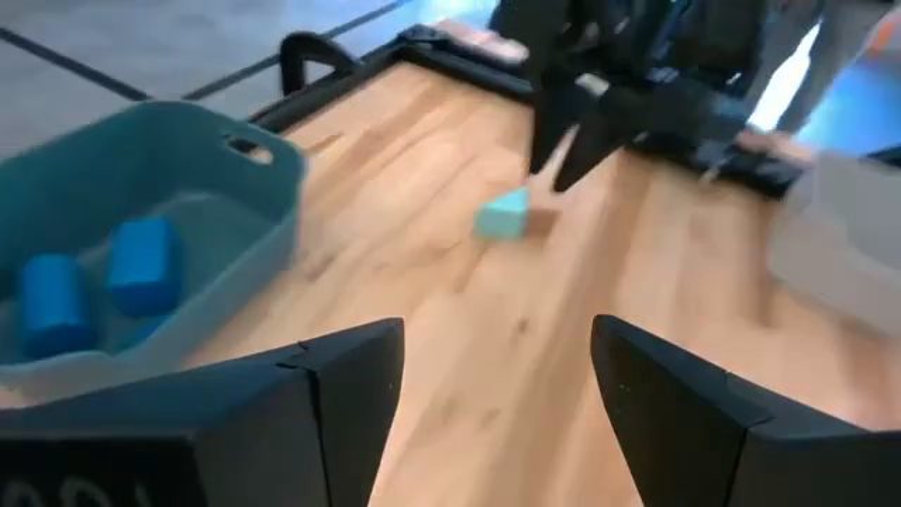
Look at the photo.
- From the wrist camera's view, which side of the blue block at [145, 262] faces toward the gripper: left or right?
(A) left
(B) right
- (B) right
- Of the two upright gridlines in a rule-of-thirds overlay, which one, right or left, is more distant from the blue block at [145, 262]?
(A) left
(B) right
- (B) right
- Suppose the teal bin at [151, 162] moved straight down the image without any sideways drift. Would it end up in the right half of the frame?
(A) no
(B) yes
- (A) no
